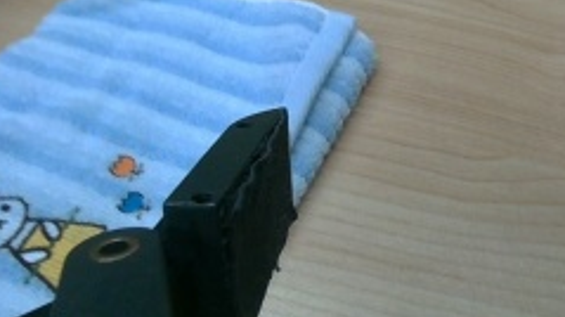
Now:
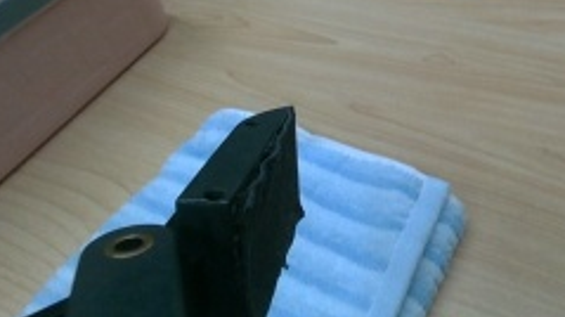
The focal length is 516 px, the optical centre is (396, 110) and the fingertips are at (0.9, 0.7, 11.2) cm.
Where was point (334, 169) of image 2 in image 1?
[230, 15]
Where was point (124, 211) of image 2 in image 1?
out of view
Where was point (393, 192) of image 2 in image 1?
[292, 26]
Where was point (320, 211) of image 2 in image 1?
[213, 57]
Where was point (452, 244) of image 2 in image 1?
[360, 79]
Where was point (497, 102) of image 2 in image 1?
out of view
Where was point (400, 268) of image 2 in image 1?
[298, 98]
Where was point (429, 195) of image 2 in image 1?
[332, 27]
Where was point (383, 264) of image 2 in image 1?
[280, 96]
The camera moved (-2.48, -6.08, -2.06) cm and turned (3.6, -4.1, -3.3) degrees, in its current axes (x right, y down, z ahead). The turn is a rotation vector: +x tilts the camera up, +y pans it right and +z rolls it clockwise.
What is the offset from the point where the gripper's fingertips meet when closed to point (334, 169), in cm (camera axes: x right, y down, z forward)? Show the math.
Same point in image 1: (230, 15)
Lens distortion: small
With the camera's turn undone = (230, 15) rotated by (-3.6, 4.1, 3.3) degrees = (276, 42)
Disparity in y = 42 - 169 = -127 px
Pixels from centre = 42 - 110 = -68 px
Depth = (focal length * move down - pixels from centre * move ahead) / disparity = (516 * (-6.08) - (-68) * (-2.06)) / (-127) = (-3137.28 - 140.08) / (-127) = -3277.36 / (-127) = 25.8 cm
Right of the camera = (x - centre x) * depth / focal length = (334 - 396) * 25.8 / 516 = -3.1 cm
Down from the camera = (y - centre y) * depth / focal length = (169 - 110) * 25.8 / 516 = 3.0 cm
Offset = (right, down, depth) - fingertips = (-3.1, 3.0, 25.8) - (0.9, 0.7, 11.2) = (-4.0, 2.3, 14.6) cm
Between the fingers? no
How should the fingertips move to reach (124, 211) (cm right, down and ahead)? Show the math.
Same point in image 1: out of view, so can't triangulate
Depth by eye ≈ 24.3 cm
Right of the camera = (x - centre x) * depth / focal length = (124 - 396) * 24.3 / 516 = -12.8 cm
Down from the camera = (y - centre y) * depth / focal length = (211 - 110) * 24.3 / 516 = 4.8 cm
Offset = (right, down, depth) - fingertips = (-12.8, 4.8, 24.3) - (0.9, 0.7, 11.2) = (-13.7, 4.1, 13.1) cm
Between the fingers? no
